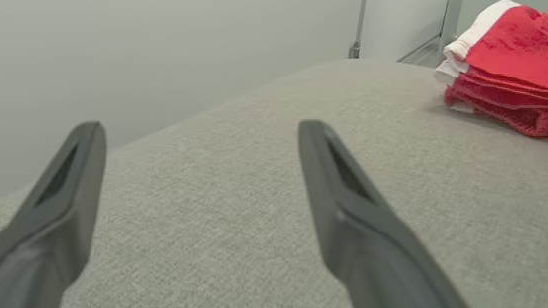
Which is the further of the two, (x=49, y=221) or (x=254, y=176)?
(x=254, y=176)

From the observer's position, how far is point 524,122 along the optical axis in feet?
1.310

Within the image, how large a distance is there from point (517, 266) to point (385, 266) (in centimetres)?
20.0

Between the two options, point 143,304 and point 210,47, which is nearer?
point 143,304

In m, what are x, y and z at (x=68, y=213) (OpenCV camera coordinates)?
(-0.033, 0.010, 0.077)

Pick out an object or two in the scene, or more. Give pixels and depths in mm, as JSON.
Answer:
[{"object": "garment", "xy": [546, 85], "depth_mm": 386}]

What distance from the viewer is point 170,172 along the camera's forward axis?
0.312 metres

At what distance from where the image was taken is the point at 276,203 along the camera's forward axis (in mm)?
280

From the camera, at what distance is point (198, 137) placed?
0.368m

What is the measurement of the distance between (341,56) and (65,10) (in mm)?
816

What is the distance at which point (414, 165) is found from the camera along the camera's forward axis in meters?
0.335

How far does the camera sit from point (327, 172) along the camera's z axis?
3.64 inches

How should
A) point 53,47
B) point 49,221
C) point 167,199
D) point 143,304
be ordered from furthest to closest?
point 53,47, point 167,199, point 143,304, point 49,221

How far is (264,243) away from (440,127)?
21.6 centimetres

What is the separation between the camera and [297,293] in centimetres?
21.6

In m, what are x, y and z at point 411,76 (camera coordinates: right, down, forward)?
(0.147, -0.085, 0.542)

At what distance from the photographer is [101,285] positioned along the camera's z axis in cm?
21.2

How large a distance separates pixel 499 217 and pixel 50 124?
1.757ft
